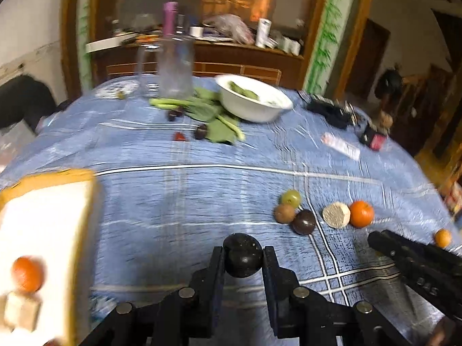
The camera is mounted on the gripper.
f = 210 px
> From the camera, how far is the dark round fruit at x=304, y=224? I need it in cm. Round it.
21 cm
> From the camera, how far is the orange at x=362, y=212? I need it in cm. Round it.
22 cm
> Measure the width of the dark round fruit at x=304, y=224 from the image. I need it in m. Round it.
0.03 m
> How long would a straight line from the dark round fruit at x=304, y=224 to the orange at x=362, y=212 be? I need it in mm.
84 mm
